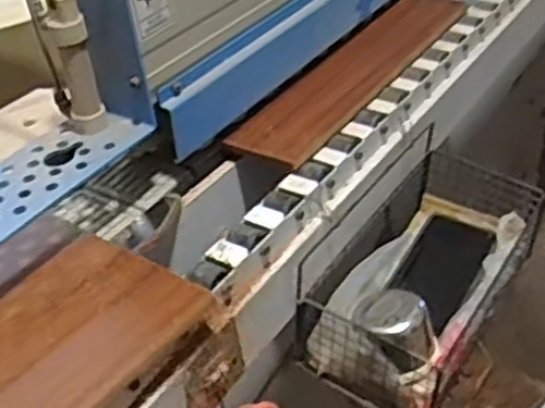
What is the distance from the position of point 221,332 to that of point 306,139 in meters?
0.207

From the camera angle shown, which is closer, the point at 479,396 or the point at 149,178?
the point at 149,178

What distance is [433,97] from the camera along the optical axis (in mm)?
814

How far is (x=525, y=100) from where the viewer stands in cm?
172.3

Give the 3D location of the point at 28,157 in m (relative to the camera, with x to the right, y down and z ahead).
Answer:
(-0.190, -0.037, 0.603)

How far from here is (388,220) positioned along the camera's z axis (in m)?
1.035

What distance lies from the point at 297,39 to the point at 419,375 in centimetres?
35.3

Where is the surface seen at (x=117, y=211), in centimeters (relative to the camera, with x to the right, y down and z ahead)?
(-13.0, 0.6, 64.6)

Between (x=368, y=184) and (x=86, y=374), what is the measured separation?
1.088 feet

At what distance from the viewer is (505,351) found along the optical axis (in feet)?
6.313

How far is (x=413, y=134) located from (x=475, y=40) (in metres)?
0.200

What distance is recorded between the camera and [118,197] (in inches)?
25.98

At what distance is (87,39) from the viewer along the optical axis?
1.932ft

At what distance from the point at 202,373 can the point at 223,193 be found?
0.831 ft

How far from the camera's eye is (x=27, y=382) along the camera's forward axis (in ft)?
1.612

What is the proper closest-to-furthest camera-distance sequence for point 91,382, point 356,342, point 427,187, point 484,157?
point 91,382
point 356,342
point 427,187
point 484,157

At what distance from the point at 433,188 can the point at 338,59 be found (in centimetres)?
17.8

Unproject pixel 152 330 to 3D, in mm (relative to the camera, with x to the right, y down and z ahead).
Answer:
(-79, 83, 515)

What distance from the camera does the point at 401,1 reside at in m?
0.927

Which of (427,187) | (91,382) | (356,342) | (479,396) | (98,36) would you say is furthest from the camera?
(479,396)

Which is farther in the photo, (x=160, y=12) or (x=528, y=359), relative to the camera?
(x=528, y=359)

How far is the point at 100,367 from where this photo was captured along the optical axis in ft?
1.636

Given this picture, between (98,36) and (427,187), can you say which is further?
(427,187)
